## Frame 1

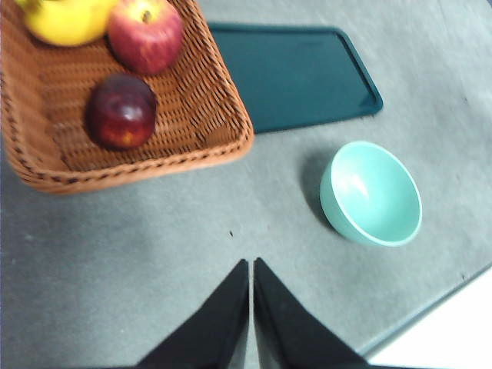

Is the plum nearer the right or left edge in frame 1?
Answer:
left
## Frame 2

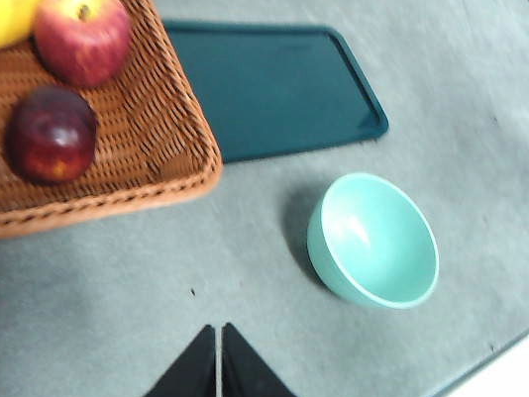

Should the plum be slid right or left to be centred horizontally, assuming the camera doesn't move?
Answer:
right
